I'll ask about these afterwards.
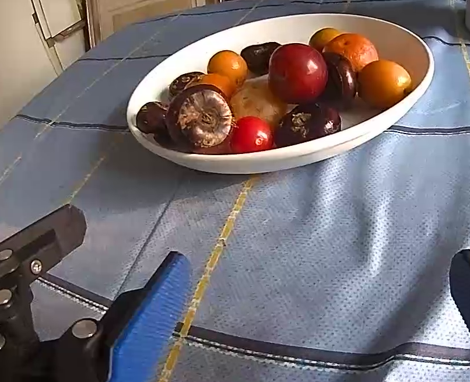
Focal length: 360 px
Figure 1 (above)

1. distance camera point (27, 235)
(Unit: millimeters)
around 123 mm
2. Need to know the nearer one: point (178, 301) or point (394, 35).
point (178, 301)
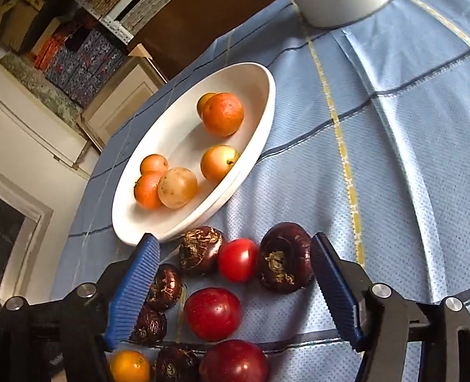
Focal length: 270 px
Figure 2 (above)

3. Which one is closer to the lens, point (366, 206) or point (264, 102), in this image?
point (366, 206)
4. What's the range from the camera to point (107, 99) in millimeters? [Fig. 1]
around 423 mm
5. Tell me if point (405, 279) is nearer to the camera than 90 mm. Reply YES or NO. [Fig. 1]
NO
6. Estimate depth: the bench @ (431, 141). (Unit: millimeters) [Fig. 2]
around 144 mm
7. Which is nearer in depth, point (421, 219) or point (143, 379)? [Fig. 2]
point (421, 219)
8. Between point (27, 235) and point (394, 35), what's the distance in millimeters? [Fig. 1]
around 327 mm
